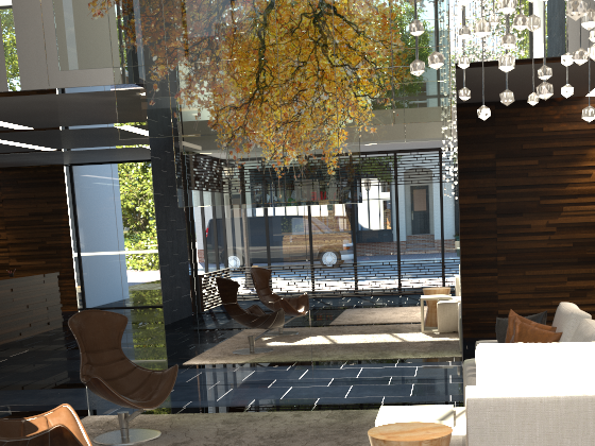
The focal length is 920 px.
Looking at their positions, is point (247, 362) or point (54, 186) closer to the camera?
point (247, 362)

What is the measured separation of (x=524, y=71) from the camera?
8.95 m

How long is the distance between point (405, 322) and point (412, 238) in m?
0.77

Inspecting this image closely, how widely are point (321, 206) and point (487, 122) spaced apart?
11.4 ft

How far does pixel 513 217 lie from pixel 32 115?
5653mm

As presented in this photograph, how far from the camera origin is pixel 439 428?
412 centimetres

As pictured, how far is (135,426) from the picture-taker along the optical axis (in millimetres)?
6954

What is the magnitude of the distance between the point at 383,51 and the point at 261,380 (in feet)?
10.5

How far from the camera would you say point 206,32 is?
774cm

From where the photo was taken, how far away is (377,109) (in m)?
7.52

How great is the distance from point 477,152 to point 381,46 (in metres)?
3.99

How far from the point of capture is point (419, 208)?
27.5ft

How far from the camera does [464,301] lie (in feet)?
36.8

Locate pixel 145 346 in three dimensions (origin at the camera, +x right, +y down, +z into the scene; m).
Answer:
(-1.99, 1.61, 11.97)

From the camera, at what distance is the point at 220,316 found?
8690 mm

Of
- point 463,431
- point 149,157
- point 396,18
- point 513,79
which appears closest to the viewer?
point 463,431

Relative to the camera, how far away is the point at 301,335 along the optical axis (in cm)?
857

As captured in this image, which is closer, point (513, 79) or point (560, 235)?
point (513, 79)

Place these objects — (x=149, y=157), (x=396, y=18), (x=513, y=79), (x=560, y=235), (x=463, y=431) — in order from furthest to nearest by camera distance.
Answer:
(x=149, y=157), (x=560, y=235), (x=513, y=79), (x=396, y=18), (x=463, y=431)

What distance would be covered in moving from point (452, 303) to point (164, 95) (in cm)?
307

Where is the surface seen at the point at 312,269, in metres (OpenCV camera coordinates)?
(0.14, 0.43, 8.55)

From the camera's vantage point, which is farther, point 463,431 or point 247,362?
point 247,362

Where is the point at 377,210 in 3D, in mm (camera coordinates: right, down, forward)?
(730, -100, 8445)
